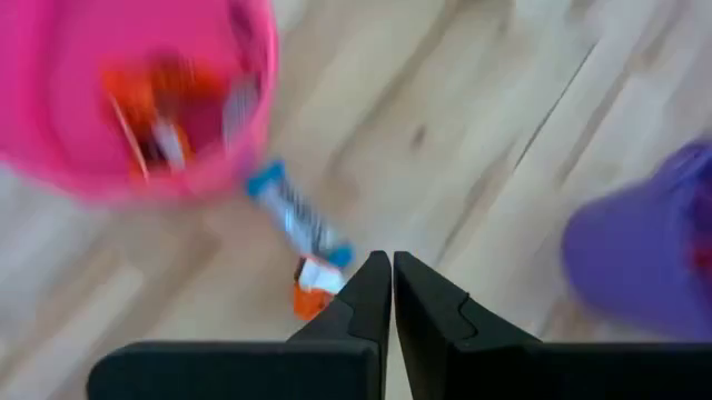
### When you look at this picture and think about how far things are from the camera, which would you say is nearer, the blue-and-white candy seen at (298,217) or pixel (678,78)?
That would be the blue-and-white candy seen at (298,217).

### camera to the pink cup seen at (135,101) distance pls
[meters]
0.233 meters or so.

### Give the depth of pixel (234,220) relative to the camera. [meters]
0.273 meters from the camera.

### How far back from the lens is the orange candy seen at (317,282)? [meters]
Depth: 0.256 meters.

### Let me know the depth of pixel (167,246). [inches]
About 10.4 inches.

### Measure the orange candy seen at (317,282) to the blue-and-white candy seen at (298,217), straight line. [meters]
Estimated: 0.051 meters.

